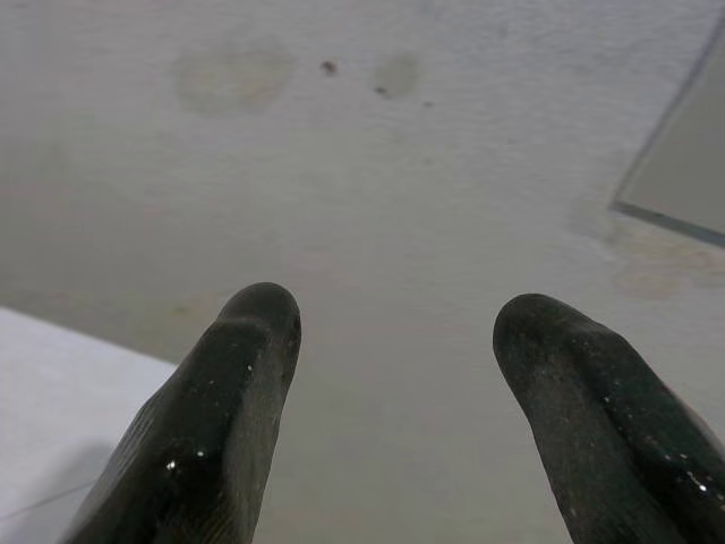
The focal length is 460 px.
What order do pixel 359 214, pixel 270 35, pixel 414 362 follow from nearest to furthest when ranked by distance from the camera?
pixel 270 35 → pixel 359 214 → pixel 414 362

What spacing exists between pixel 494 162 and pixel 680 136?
0.334 feet

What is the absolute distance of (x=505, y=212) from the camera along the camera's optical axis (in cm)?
30.3

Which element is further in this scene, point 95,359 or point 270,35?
point 270,35

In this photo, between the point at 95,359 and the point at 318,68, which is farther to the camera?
the point at 318,68

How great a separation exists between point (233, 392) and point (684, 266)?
1.056ft

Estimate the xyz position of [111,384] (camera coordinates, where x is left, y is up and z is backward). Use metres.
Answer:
(0.125, -0.056, -0.225)

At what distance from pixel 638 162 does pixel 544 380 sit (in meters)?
0.24

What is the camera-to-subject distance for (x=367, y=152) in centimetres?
30.3

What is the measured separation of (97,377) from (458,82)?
25.2 cm

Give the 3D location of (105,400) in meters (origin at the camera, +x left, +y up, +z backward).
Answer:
(0.123, -0.062, -0.217)

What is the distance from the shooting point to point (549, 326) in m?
0.08

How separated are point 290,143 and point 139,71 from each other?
4.34 inches

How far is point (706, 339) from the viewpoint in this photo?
317mm

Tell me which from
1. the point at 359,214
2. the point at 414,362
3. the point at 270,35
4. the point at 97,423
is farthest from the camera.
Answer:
the point at 414,362

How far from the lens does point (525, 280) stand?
1.059 feet

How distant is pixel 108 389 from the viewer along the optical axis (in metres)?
0.22

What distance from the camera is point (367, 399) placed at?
1.327 feet

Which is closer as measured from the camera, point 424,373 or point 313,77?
point 313,77

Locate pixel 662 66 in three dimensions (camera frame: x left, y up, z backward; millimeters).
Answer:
(-158, 109, -248)

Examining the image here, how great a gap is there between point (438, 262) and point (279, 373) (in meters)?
0.26

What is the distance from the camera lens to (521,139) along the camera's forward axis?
280 millimetres

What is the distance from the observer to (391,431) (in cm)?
41.7
